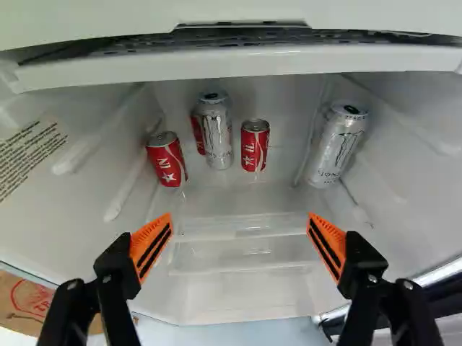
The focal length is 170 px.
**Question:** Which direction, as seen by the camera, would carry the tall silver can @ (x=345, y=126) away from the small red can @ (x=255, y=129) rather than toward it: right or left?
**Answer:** Right

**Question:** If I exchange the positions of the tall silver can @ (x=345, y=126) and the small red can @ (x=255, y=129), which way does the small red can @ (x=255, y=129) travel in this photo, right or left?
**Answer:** Right

